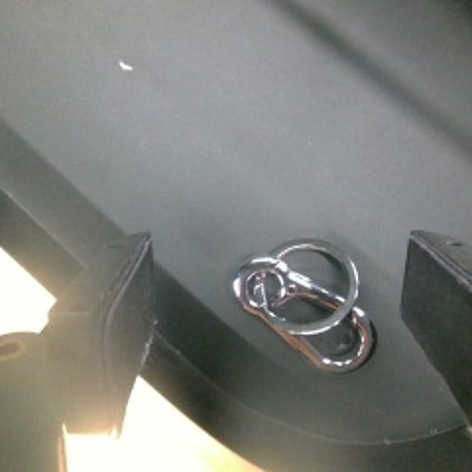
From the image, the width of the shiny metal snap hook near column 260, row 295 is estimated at 4.4 cm.
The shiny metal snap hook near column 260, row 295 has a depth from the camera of 13.6 cm.
